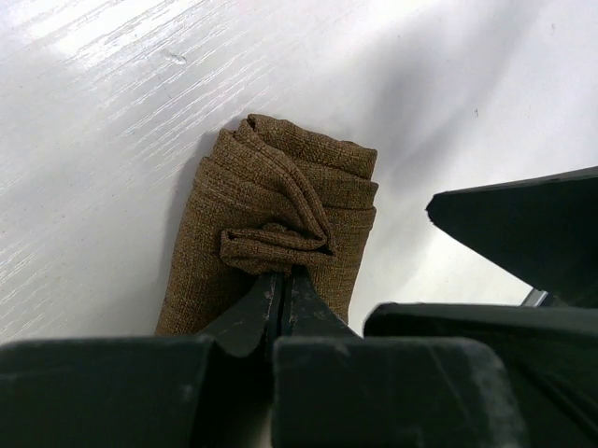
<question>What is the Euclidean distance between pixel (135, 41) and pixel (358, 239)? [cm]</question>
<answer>10.4cm</answer>
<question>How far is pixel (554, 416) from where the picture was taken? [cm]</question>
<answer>7.0cm</answer>
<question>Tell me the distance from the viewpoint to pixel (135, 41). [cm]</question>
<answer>10.3cm</answer>
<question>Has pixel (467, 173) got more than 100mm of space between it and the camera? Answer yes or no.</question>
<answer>yes</answer>
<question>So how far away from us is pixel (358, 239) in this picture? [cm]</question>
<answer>15.3cm</answer>
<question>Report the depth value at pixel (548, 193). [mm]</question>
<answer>139mm</answer>
